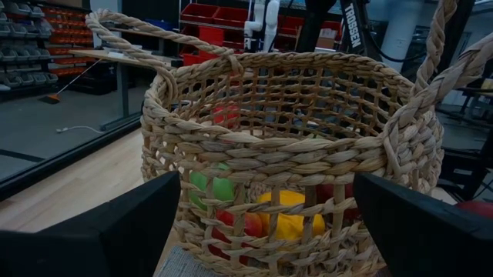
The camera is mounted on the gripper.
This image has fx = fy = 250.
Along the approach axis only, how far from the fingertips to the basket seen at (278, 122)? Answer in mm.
278
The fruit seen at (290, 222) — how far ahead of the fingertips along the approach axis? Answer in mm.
40
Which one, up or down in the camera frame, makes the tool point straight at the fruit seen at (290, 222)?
down
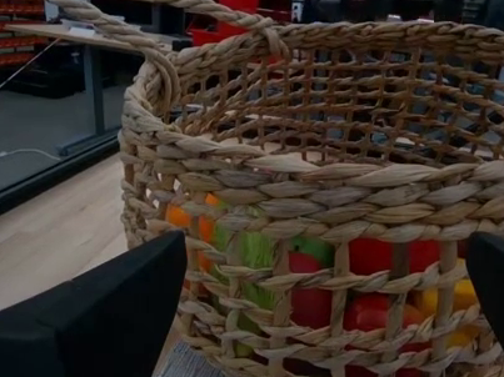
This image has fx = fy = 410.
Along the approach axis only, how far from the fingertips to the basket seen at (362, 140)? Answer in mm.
287
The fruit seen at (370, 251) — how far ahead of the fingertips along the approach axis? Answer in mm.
52
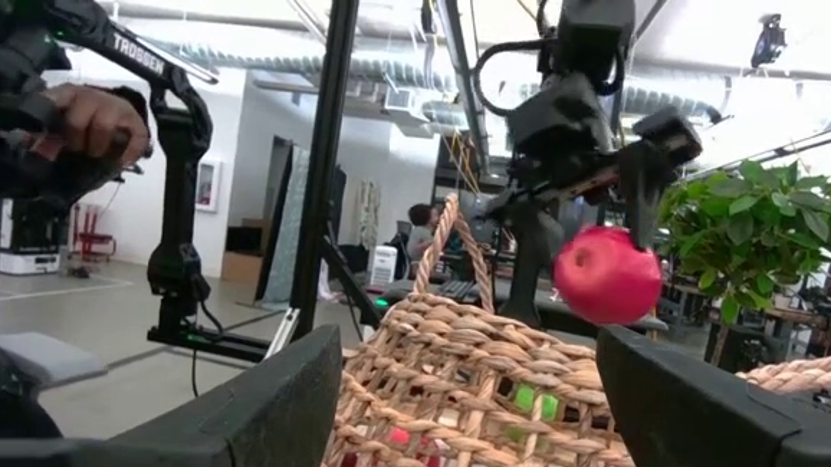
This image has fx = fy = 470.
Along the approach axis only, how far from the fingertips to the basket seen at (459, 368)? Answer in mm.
103
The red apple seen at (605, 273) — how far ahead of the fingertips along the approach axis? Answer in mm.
227
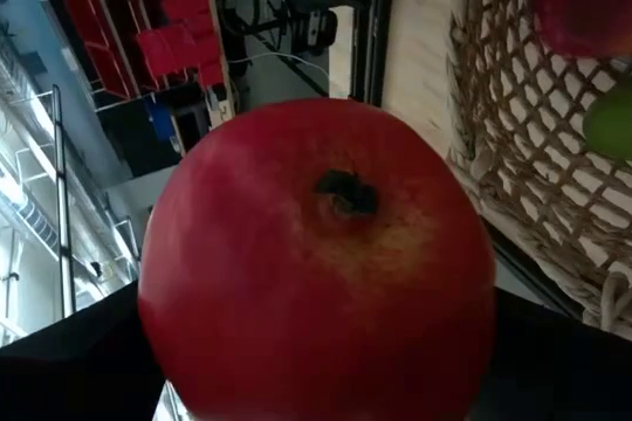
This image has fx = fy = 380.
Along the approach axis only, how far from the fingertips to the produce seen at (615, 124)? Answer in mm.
188
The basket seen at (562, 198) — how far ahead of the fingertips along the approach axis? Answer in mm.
169
